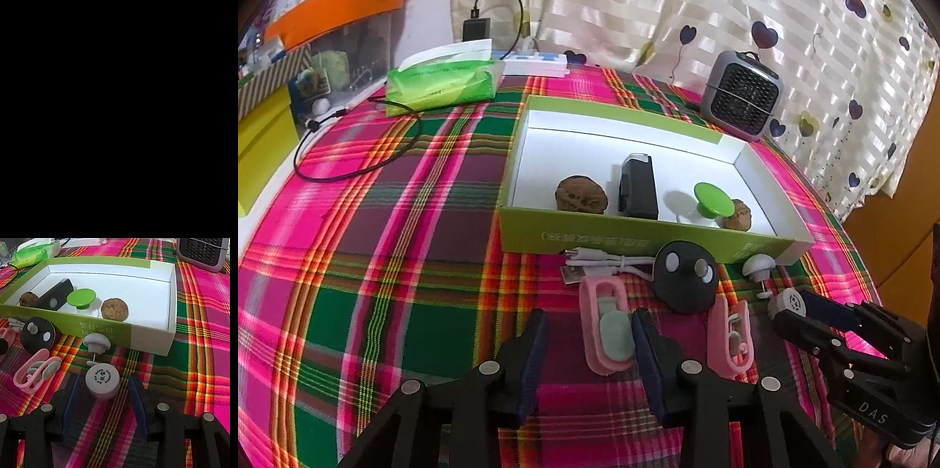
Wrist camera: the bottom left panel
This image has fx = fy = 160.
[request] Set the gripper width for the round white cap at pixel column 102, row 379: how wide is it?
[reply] Close to 2.7 centimeters.
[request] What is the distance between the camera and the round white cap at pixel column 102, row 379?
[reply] About 11.8 centimeters.
